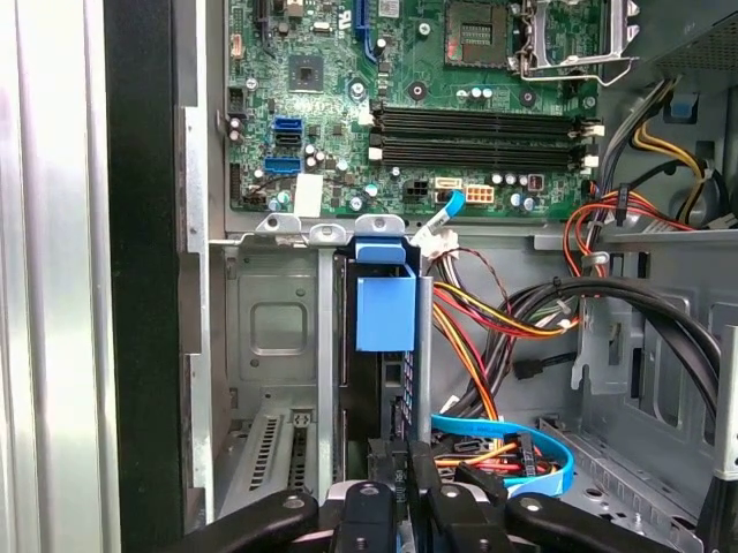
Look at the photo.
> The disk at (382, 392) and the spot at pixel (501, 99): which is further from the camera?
Farther: the spot at pixel (501, 99)
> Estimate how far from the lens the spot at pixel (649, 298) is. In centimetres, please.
It's 24 cm away.
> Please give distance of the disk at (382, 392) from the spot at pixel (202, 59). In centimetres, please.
~12 cm
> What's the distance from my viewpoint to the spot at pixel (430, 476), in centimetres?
Its depth is about 12 cm.
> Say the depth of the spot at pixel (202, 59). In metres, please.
Roughly 0.14 m from the viewpoint.
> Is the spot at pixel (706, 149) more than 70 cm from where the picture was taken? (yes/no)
no
